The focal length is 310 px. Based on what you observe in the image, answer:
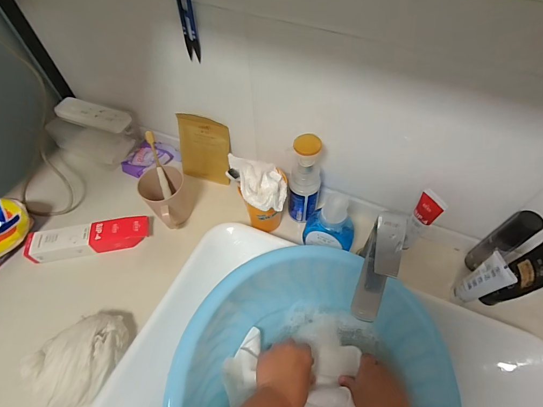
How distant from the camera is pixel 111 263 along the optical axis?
0.631 metres

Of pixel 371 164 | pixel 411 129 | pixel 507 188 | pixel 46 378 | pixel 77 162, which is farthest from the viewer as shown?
pixel 77 162

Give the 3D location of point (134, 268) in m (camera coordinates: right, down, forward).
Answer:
(-0.285, 0.134, 0.647)

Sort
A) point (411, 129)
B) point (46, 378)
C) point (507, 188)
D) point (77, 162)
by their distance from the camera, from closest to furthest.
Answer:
1. point (46, 378)
2. point (507, 188)
3. point (411, 129)
4. point (77, 162)

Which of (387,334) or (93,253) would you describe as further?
(93,253)

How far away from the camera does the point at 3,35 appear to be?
1.919ft

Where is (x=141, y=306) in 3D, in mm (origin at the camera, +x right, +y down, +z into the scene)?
(-288, 228, 692)

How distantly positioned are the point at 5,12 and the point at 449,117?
81.7 centimetres

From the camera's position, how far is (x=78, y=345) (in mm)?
436

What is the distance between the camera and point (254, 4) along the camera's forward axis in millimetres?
449

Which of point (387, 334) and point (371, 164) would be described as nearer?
point (387, 334)

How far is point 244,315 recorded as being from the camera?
1.585ft

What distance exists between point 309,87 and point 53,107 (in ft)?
1.887

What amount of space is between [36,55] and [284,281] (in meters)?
0.684

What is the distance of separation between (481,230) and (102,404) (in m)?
0.642

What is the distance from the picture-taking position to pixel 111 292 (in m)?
0.664

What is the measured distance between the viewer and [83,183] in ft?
2.296

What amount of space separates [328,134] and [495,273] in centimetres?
35.6

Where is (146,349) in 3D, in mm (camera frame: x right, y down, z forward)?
(-188, 219, 467)

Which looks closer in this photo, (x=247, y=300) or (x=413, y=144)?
(x=247, y=300)

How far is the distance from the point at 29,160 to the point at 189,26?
1.706 ft

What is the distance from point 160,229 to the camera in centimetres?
62.7

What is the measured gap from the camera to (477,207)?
0.519 metres
